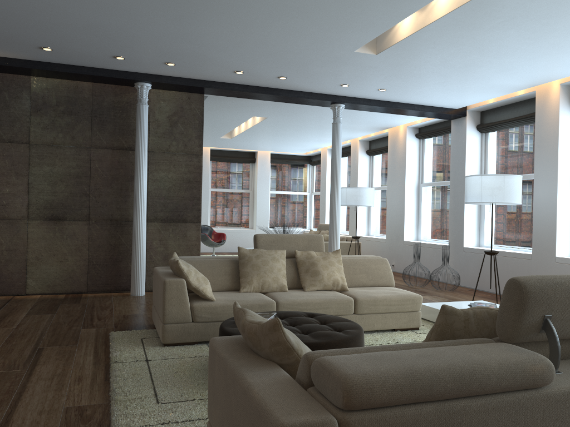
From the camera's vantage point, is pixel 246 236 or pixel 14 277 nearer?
pixel 14 277

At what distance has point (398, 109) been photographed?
799 centimetres

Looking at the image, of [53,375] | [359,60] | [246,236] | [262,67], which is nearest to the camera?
[53,375]

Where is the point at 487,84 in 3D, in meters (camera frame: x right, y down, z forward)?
(2.77, -1.76, 6.75)

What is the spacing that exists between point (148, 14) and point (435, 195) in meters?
6.75

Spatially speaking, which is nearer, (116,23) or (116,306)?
(116,23)

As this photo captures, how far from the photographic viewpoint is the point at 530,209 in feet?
24.5

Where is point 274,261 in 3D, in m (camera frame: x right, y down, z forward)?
(-0.10, 0.48, 4.94)

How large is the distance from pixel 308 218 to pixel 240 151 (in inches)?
118

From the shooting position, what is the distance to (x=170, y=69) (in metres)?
6.40

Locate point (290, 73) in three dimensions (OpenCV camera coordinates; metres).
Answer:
(0.07, -1.83, 6.44)

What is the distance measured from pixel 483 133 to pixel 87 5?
21.5 ft

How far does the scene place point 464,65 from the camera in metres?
5.94

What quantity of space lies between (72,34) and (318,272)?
359 centimetres

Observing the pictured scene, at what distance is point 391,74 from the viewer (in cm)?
638

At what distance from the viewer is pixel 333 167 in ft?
25.3

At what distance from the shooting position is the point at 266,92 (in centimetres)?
716

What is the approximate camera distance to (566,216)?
263 inches

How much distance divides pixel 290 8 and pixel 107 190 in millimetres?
3814

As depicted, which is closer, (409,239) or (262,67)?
(262,67)

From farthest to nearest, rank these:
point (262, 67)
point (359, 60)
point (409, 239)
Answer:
point (409, 239), point (262, 67), point (359, 60)

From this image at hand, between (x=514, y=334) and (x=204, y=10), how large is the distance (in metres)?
3.85

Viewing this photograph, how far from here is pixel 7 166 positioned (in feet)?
21.1
